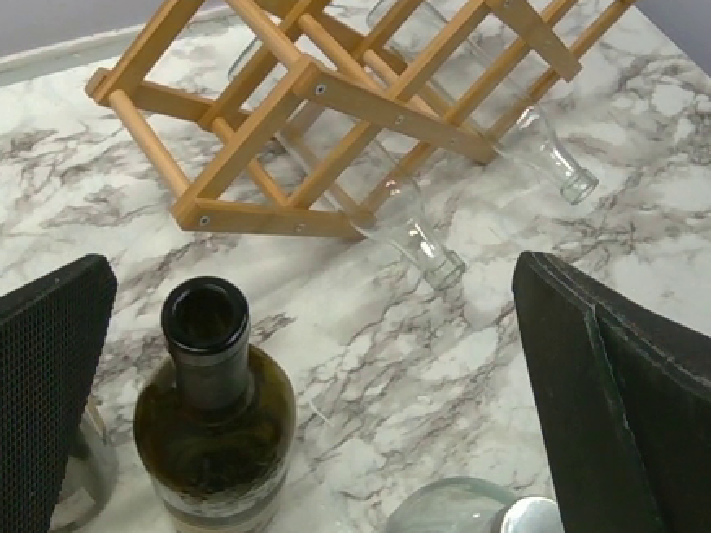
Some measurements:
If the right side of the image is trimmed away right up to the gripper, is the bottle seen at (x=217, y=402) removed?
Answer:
no
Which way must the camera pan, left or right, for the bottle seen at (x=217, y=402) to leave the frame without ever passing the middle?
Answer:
right
